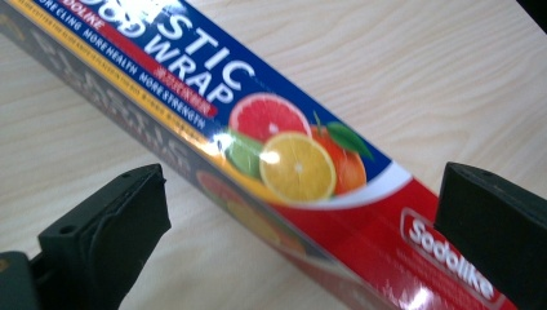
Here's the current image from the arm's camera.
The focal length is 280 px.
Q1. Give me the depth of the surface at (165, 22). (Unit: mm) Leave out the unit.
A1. 116

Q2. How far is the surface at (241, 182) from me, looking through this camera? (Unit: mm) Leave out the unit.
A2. 104

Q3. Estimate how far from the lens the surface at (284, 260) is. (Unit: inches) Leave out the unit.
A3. 5.7

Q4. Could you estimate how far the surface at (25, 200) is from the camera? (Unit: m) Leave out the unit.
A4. 0.126

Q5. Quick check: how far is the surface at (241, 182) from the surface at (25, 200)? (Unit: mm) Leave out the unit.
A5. 104

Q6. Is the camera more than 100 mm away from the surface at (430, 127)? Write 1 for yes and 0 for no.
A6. 1

